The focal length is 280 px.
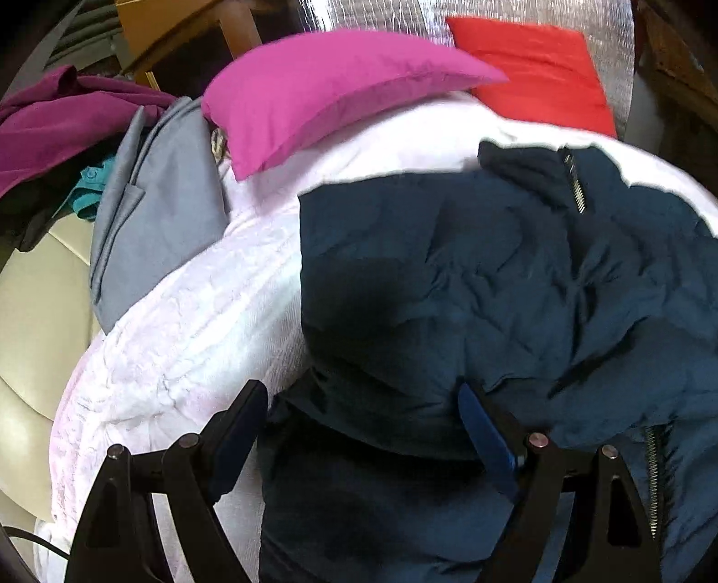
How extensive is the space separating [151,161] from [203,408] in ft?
1.36

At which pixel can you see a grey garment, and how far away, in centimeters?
[156, 209], 31.6 centimeters

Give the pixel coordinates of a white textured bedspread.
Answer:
(178, 341)

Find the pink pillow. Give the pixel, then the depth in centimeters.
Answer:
(333, 91), 24.0 centimeters

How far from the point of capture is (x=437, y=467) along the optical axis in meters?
0.10

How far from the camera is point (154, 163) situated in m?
0.33

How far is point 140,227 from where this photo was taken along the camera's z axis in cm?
30.6

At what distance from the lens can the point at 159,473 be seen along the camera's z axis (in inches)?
2.10

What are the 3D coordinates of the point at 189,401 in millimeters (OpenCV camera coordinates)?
(-133, 84, 177)

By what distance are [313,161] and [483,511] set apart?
0.40 metres

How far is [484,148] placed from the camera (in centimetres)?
26.0

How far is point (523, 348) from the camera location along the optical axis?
0.363ft

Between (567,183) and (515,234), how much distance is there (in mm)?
118

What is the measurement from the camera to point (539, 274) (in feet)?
0.42

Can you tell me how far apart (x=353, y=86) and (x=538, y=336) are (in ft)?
0.95

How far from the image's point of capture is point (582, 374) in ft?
0.31

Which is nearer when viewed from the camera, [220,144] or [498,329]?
[498,329]

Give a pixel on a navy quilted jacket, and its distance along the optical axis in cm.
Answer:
(498, 287), 13.0 cm

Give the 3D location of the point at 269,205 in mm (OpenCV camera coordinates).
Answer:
(-123, -120, 361)

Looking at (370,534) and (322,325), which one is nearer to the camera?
(370,534)

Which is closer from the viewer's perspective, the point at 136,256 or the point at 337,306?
the point at 337,306
